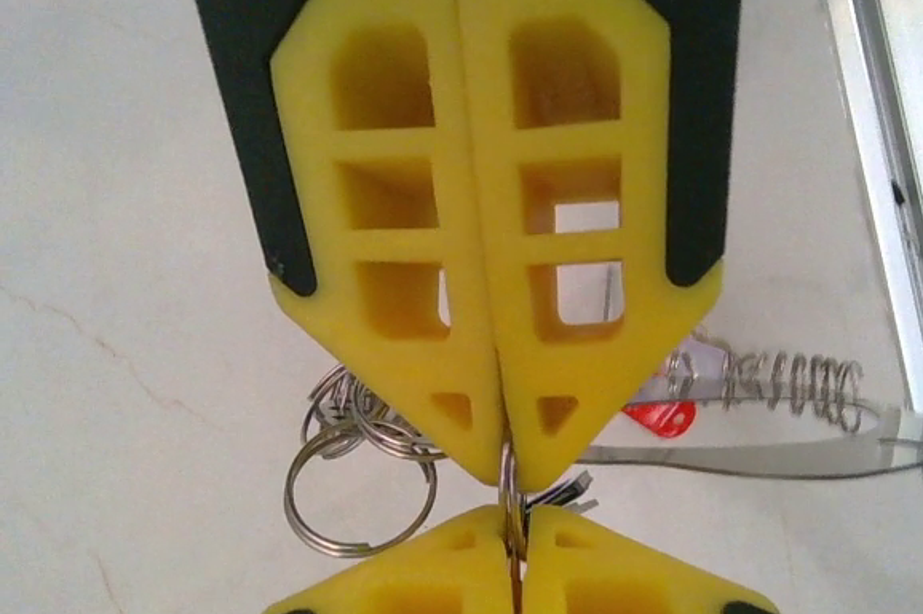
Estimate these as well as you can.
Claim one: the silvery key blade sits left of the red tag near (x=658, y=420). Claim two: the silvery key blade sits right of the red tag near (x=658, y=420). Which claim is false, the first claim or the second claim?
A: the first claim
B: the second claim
A: the first claim

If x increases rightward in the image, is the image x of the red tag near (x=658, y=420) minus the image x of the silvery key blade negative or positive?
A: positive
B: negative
B: negative

